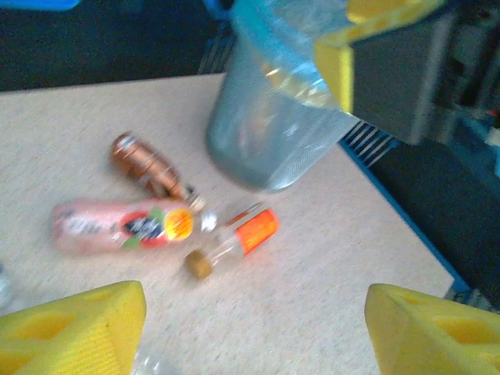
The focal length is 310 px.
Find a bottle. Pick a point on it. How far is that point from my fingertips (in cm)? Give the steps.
Where the fingertips would meet: at (254, 298), depth ≈ 9.3 cm
Bottle: at (238, 237), depth ≈ 44.2 cm
Ahead = object depth - fingertip depth = 44.2 - 9.3 = 34.9 cm
Right of the fingertips ≈ -1.8 cm
Down from the fingertips ≈ 3.9 cm
Distance = √(ahead² + right² + down²) = √(34.9² + (-1.8)² + 3.9²) = 35.2 cm
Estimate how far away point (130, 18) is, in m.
0.509
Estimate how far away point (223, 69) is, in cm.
74.9
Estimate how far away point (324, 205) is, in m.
0.639
